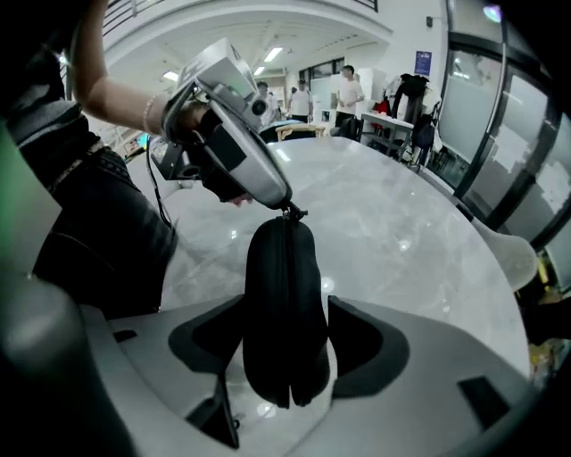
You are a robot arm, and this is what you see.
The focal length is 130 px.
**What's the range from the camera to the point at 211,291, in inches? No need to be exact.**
6 in

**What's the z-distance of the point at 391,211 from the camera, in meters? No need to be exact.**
0.21 m

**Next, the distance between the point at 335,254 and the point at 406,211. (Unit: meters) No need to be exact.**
0.19 m

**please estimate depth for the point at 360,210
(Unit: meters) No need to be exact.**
0.22 m

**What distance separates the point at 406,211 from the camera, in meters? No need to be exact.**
0.21 m

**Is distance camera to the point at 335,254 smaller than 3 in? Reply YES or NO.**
NO

